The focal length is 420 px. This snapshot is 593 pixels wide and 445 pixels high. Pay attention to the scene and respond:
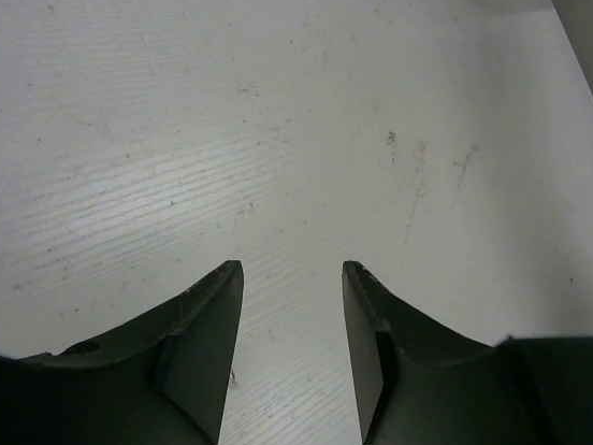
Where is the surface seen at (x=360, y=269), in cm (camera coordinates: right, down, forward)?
(2.0, 1.5, 13.0)

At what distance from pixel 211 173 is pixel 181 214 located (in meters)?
0.029

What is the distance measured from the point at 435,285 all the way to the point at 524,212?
0.146 m

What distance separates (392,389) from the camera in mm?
73

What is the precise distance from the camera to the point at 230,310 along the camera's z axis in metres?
0.138

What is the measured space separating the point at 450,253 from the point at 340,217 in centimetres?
10.4

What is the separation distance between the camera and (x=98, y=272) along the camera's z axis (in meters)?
0.190

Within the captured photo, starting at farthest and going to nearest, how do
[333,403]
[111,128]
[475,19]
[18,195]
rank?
[475,19] > [333,403] > [111,128] > [18,195]

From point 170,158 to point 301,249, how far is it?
8.9 cm

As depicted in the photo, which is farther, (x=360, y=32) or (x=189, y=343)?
(x=360, y=32)

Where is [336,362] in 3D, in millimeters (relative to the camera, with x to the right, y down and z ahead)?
(24, 82, 243)

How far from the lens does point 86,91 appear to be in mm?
205

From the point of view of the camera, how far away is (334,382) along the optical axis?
0.787 feet

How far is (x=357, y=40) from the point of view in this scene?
313 millimetres

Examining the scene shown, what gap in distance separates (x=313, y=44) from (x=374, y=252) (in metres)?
0.148

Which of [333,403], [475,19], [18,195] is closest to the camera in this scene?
[18,195]

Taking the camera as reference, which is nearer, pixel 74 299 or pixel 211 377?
pixel 211 377

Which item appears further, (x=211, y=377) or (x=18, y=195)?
(x=18, y=195)

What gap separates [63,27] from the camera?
20.6cm

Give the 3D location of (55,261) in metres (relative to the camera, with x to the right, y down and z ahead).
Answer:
(-0.105, 0.017, 0.182)

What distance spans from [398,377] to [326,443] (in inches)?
7.36

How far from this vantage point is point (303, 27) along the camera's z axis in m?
0.287

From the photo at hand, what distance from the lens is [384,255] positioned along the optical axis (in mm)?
280
